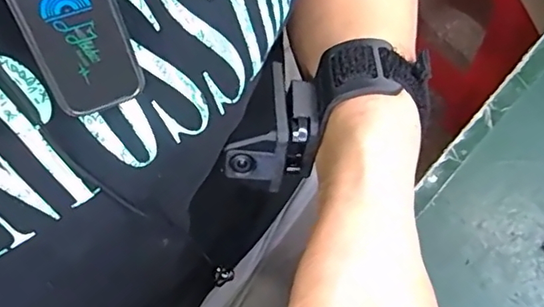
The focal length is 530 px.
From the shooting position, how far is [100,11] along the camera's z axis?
0.162 metres

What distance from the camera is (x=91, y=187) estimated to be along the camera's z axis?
0.202 m

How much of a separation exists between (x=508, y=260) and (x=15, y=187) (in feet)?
0.784

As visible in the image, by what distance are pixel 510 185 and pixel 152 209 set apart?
198mm

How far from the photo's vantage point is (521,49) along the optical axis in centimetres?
72.7

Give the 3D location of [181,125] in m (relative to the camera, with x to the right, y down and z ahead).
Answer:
(-0.034, -0.011, 0.205)

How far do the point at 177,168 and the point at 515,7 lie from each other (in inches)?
25.82

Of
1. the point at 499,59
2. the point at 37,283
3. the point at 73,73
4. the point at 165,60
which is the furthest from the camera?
the point at 499,59

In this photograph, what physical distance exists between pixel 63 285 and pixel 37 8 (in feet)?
0.387

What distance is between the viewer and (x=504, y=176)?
297 mm

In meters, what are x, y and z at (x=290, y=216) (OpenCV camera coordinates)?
(0.015, 0.049, 0.413)

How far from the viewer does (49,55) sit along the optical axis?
163 mm

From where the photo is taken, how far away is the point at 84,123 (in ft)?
0.624

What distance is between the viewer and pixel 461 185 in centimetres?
29.7

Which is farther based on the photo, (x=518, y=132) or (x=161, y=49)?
(x=518, y=132)

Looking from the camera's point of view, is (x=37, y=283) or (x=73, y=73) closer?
(x=73, y=73)

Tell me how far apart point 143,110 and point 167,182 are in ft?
0.117

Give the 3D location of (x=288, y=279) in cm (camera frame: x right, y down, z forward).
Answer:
(1.3, 9.8, 41.3)

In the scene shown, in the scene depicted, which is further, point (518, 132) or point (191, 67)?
point (518, 132)

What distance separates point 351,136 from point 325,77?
4.5 centimetres

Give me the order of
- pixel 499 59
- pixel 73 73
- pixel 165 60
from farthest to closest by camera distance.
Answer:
1. pixel 499 59
2. pixel 165 60
3. pixel 73 73

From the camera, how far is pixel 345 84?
0.226 metres

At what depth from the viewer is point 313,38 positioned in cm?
27.0
